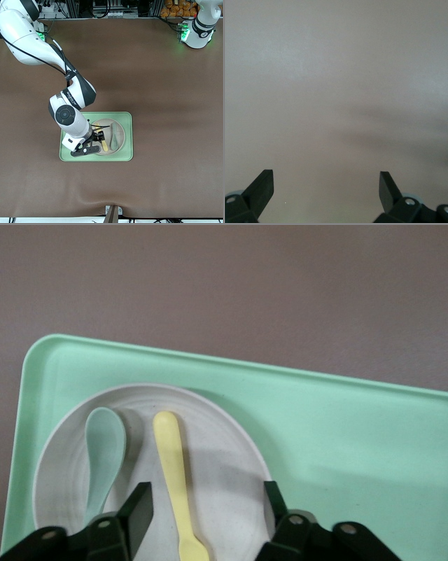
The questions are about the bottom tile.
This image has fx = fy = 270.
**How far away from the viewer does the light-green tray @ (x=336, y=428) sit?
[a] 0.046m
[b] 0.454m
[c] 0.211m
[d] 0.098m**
[c] 0.211m

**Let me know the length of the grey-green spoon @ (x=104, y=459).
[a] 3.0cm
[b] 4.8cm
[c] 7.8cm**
[c] 7.8cm

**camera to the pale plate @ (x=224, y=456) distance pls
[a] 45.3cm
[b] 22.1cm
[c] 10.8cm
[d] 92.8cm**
[b] 22.1cm

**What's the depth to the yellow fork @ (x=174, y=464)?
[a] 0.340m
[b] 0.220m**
[b] 0.220m

